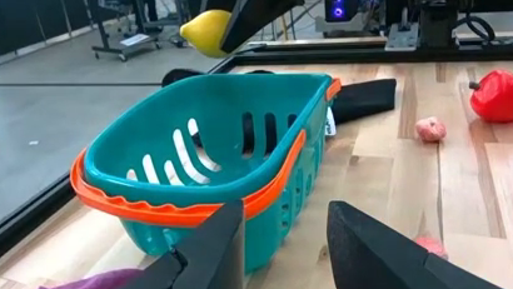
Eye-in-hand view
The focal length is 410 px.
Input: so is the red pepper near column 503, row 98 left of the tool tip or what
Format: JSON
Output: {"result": false}
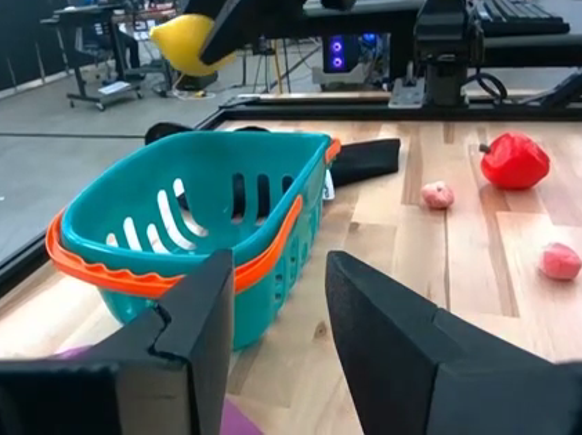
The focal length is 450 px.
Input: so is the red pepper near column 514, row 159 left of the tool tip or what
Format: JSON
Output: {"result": false}
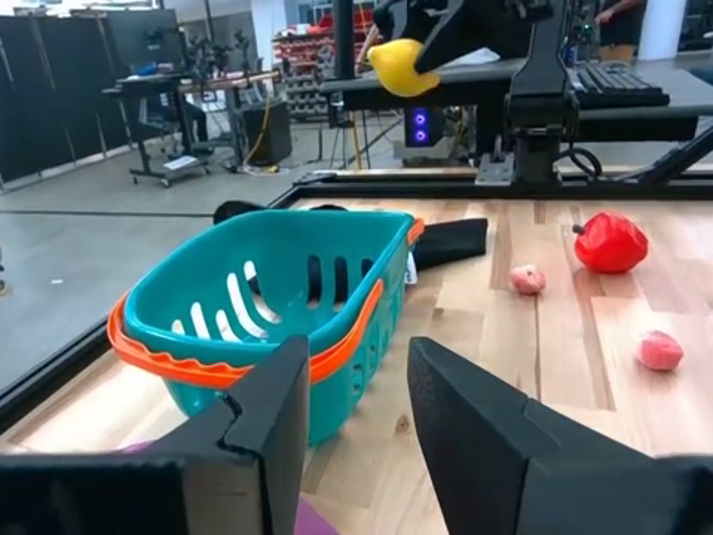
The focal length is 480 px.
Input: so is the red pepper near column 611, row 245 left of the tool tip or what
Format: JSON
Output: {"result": false}
